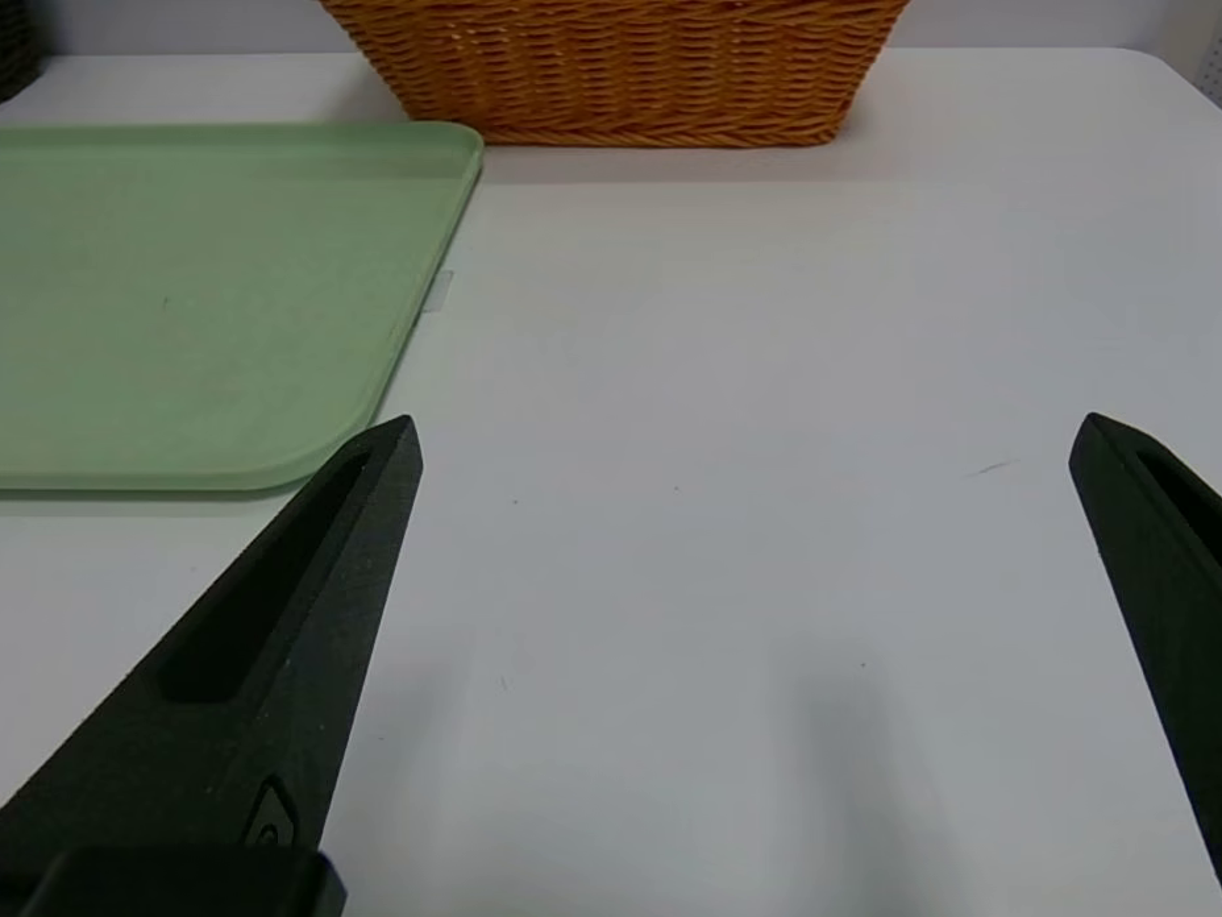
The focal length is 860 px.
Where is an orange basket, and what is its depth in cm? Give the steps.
Pixel: (682, 74)
Edges: (381, 73), (864, 73)
Apparent size = 864 - 381 = 483 px
Physical size ≈ 23.8 cm
Depth = focal length * physical size / apparent size = 860 * 23.8 / 483 = 42.4 cm
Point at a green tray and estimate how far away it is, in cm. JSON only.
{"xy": [120, 298], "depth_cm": 33.9}
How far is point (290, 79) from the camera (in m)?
0.549
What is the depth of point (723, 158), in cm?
44.6
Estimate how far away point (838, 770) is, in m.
0.191
